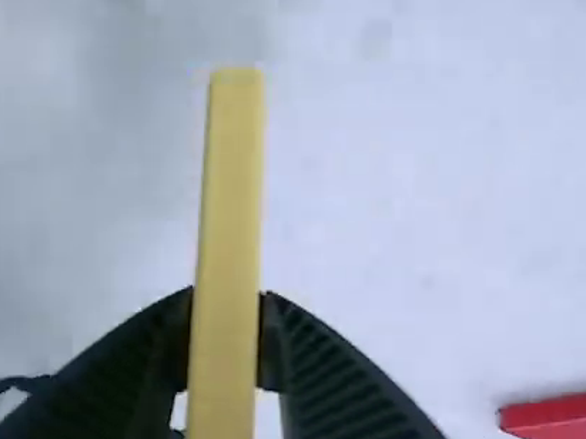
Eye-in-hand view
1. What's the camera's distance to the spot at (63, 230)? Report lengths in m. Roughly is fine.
Estimated at 0.18 m.
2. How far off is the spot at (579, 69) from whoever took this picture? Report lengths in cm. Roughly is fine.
It's 14 cm away.
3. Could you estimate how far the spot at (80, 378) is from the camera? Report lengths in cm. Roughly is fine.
10 cm from the camera.
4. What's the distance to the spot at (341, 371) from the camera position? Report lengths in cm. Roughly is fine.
I'd say 10 cm.
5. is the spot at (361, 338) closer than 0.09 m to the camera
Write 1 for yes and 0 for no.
0
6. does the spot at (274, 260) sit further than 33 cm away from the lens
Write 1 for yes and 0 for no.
0
